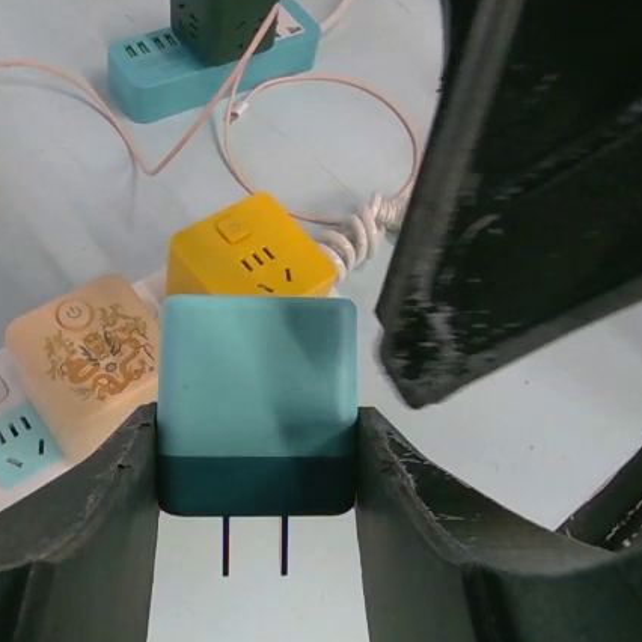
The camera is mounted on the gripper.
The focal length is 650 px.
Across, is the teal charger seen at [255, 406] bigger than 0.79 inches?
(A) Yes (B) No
A
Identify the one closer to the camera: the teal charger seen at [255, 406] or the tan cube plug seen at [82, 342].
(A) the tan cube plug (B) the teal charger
B
